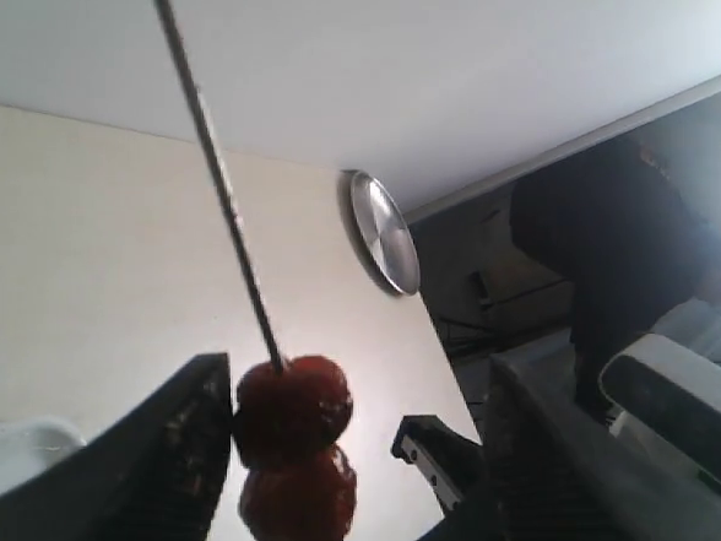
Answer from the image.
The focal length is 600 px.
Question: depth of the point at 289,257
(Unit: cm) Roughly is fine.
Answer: Depth: 64 cm.

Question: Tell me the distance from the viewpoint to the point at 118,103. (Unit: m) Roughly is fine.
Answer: The point at 118,103 sits about 0.44 m away.

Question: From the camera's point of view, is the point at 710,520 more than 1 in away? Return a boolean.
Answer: true

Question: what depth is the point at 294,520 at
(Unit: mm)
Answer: Around 116 mm.

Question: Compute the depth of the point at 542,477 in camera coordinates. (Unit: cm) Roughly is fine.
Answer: 9 cm.

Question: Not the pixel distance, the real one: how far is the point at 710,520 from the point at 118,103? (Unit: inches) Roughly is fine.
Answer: 18 in

